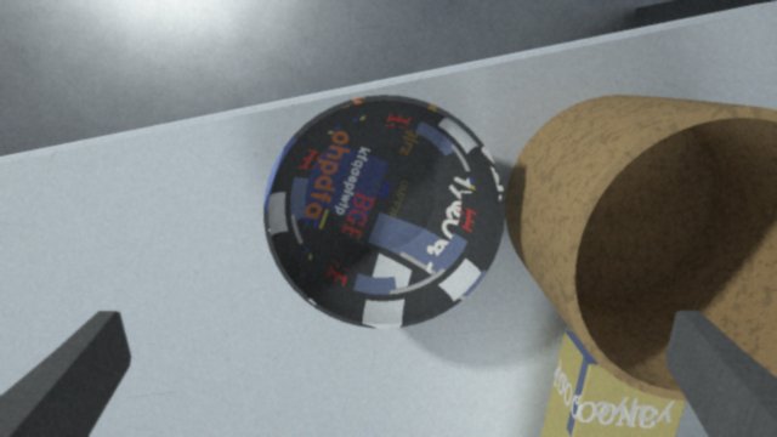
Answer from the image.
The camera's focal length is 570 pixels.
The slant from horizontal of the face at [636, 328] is 89 deg.
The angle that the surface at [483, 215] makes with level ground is 61 deg.
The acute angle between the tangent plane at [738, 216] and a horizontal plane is 89 deg.
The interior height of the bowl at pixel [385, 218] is 3 centimeters.
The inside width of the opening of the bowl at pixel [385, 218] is 9 centimeters.
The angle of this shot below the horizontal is 75 deg.
